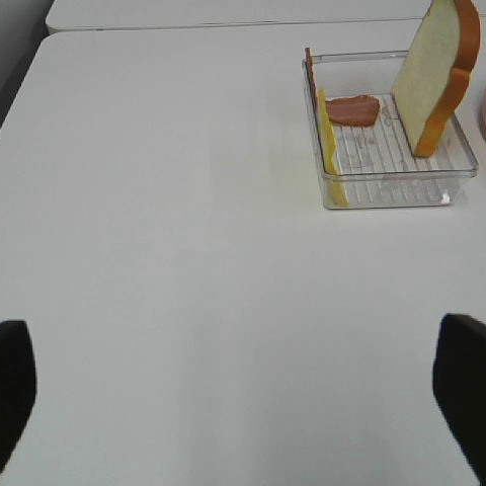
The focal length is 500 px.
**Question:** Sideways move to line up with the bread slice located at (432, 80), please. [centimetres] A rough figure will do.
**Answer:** right by 19 centimetres

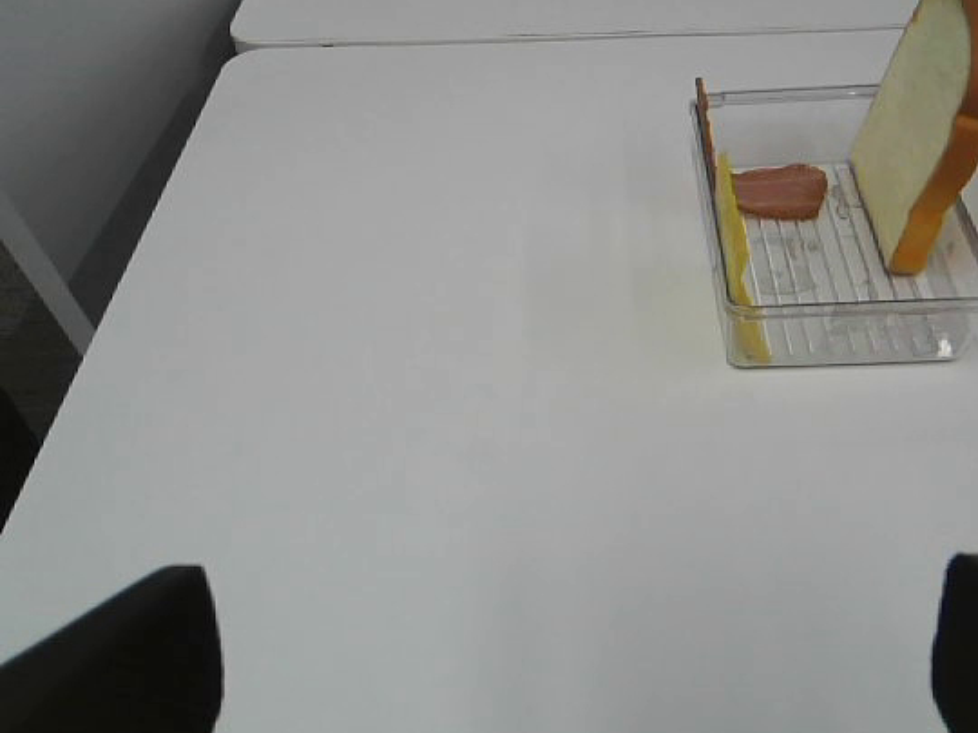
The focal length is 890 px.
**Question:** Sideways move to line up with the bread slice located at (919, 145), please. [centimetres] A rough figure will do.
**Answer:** right by 19 centimetres

